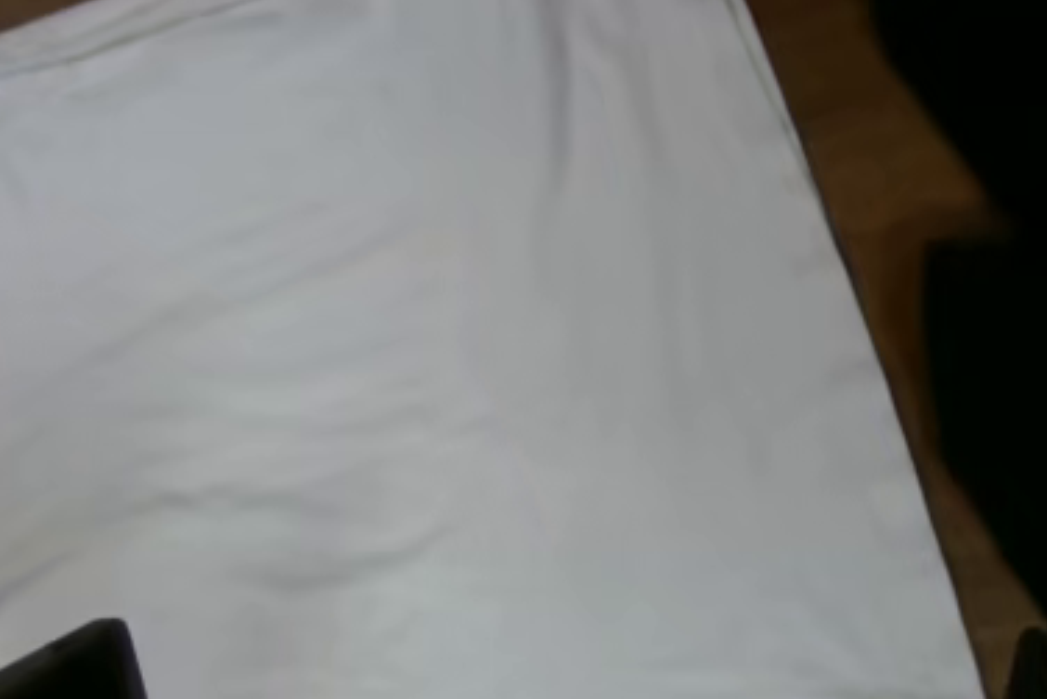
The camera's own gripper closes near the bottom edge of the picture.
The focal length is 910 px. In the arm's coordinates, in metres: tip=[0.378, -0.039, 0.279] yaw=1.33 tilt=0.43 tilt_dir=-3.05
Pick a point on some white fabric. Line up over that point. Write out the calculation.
White fabric: at (288, 335)
Spot straight below the gripper: (699, 405)
Gap right in the picture ≈ -0.190 m
Gap up in the picture ≈ 0.028 m
Picture right, in the arm's axes = (cos(yaw), sin(yaw)) = (cos(1.33), sin(1.33)) = (0.238, 0.971)
Picture up, in the arm's axes = (-sin(yaw), cos(yaw)) = (-0.971, 0.238)
Move = gap right * picture right + gap up * picture up = -0.190 * (0.238, 0.971) + 0.028 * (-0.971, 0.238) = (-0.072, -0.178) m
Goal = tip + move = (0.378, -0.039) + (-0.072, -0.178) = (0.306, -0.217) m
Distance to move = sqrt((-0.072)^2 + (-0.178)^2) = 0.192 m
Lined up to begin with (within 0.02 m)? 0.192 >= 0.02, so no
